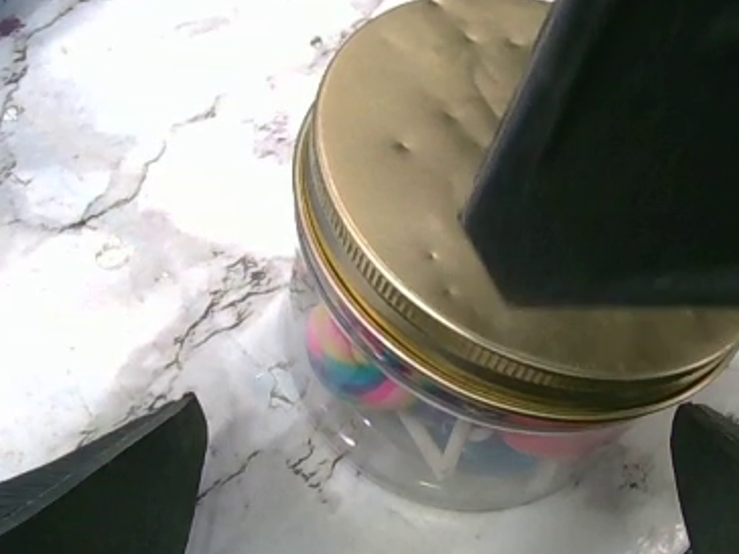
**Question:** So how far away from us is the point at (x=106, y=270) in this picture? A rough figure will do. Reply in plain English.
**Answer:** Approximately 184 millimeters.

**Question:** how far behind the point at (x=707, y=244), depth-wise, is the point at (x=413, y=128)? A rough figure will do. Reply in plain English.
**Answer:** The point at (x=413, y=128) is farther by 66 millimeters.

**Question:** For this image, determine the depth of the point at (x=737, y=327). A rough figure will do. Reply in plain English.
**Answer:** 116 millimeters, roughly.

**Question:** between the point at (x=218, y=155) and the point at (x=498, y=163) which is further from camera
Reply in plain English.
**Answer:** That's the point at (x=218, y=155).

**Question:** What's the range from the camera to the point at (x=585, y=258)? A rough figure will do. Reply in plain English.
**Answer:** I'd estimate 71 millimeters.

